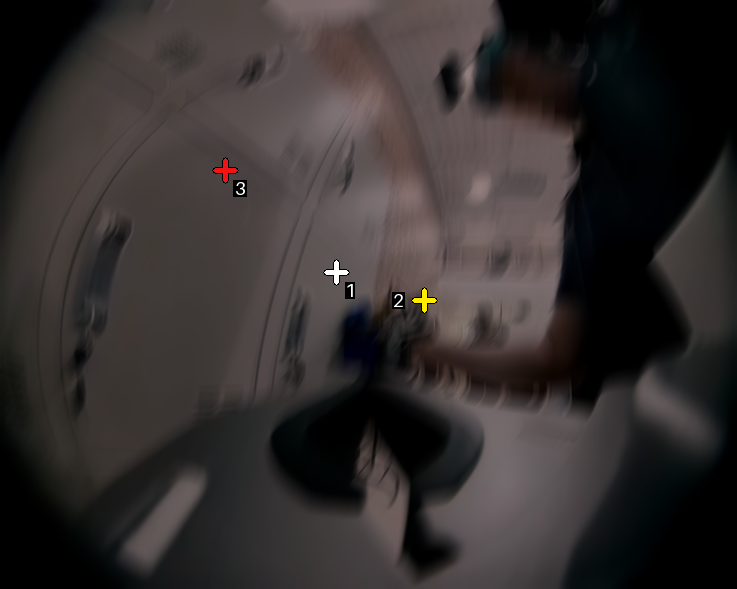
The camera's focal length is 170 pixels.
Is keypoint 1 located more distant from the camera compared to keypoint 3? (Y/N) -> Y.
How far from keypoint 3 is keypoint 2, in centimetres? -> 40.4 cm.
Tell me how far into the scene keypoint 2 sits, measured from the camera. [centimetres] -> 35.2 cm.
